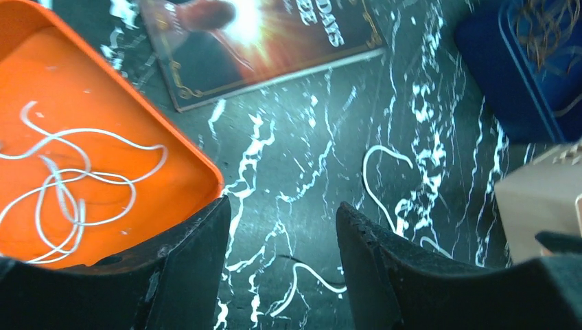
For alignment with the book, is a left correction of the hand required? yes
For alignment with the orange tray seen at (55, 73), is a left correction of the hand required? yes
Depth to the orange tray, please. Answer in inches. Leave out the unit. 9.1
